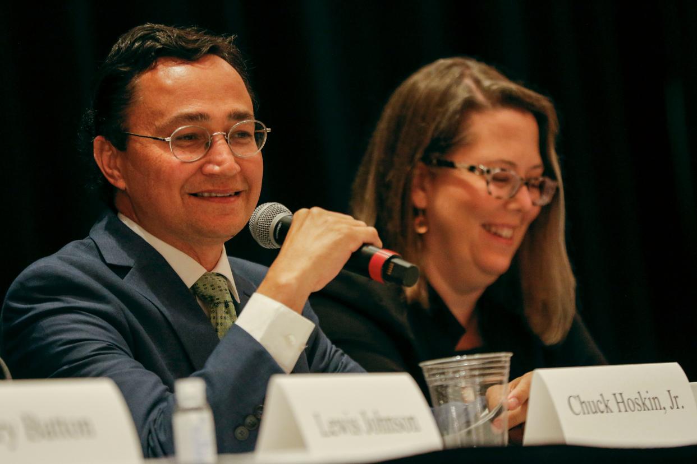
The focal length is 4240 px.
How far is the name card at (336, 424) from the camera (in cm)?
416.8
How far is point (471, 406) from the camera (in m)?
4.33
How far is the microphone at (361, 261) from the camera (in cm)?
451.8
